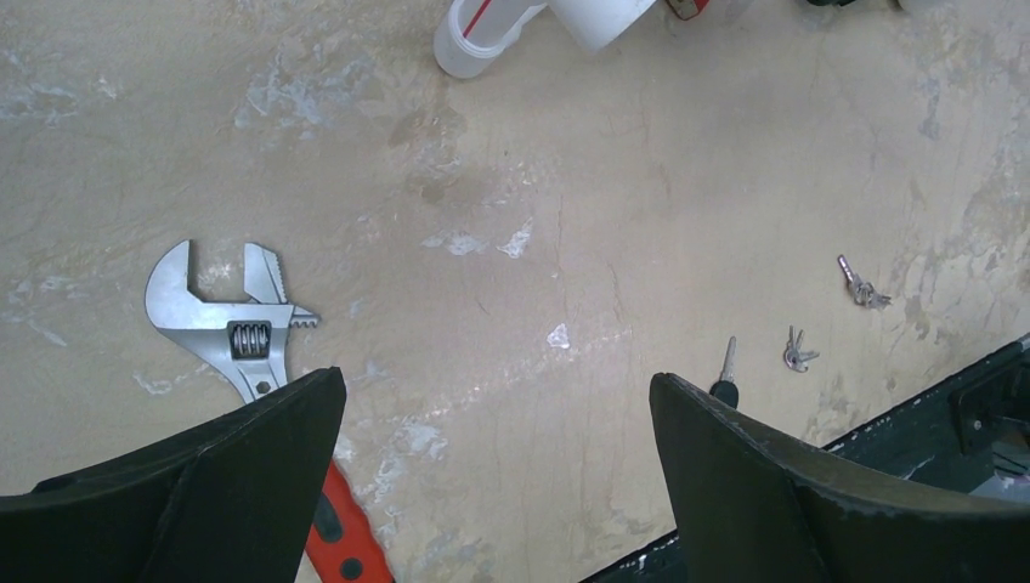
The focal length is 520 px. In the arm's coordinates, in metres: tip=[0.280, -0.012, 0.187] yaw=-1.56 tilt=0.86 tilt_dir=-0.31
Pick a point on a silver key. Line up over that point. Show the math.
Silver key: at (867, 296)
Going straight down, the gripper lands at: (405, 324)
Offset right in the image ≈ 0.407 m
Offset up in the image ≈ 0.013 m
Image right, in the arm's axes = (cos(yaw), sin(yaw)) = (cos(-1.56), sin(-1.56)) = (0.011, -1.000)
Image up, in the arm's axes = (-sin(yaw), cos(yaw)) = (1.000, 0.011)
Move = offset right * image right + offset up * image up = 0.407 * (0.011, -1.000) + 0.013 * (1.000, 0.011) = (0.017, -0.407) m
New position = tip + move = (0.280, -0.012) + (0.017, -0.407) = (0.297, -0.419) m
Length of the move = sqrt(0.017^2 + (-0.407)^2) = 0.407 m
Already lined up (within 0.02 m)? 0.407 >= 0.02, so no
